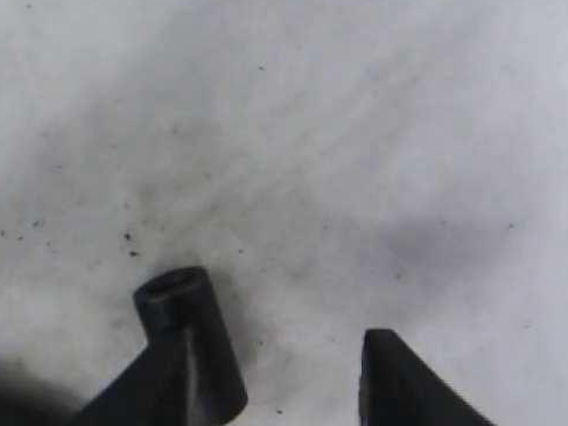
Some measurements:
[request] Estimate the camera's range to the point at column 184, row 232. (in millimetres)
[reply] 139 mm.
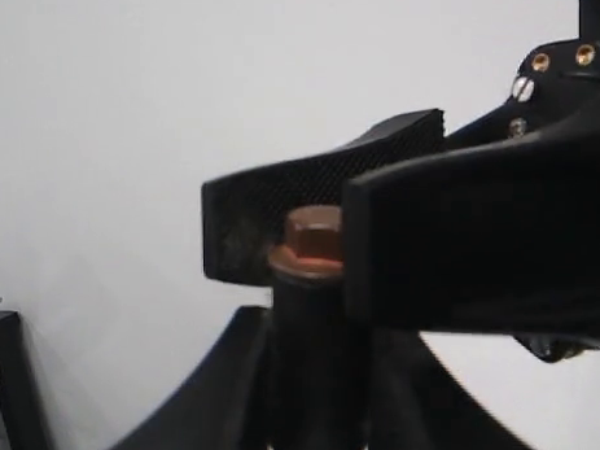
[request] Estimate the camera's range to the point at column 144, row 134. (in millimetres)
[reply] 965 mm.
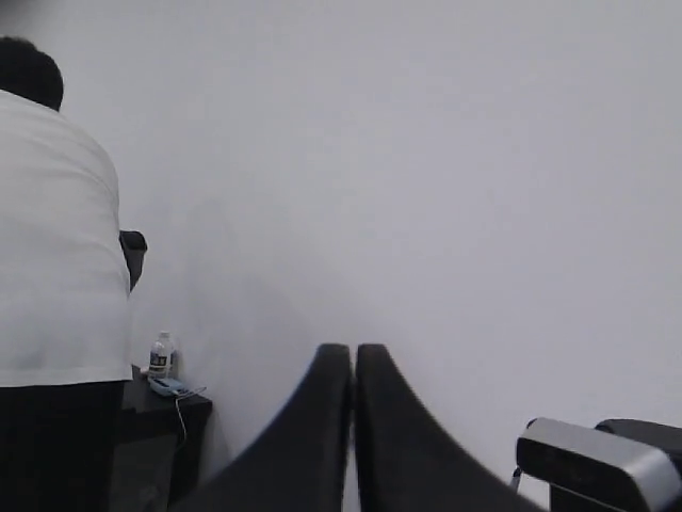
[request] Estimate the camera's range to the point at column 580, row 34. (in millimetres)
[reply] 815 mm.
